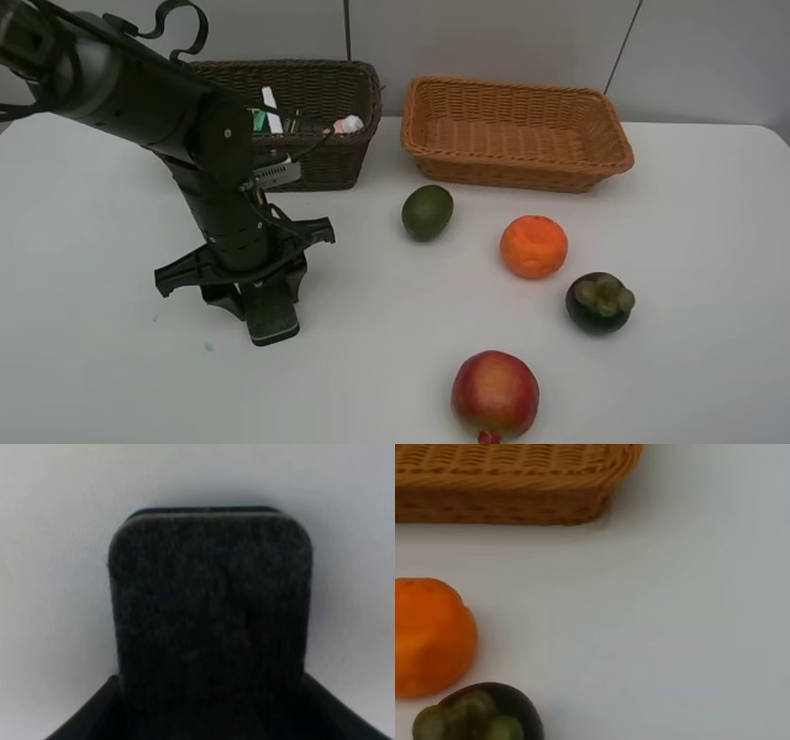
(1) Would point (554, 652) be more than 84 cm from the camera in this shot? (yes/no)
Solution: No
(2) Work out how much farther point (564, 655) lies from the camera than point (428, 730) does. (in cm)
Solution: 9.1
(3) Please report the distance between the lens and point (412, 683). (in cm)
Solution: 44.1
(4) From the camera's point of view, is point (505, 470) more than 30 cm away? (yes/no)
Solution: Yes
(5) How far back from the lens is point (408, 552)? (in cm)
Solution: 55.6
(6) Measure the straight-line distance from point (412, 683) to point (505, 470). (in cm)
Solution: 15.0
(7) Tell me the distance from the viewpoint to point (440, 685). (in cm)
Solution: 45.4
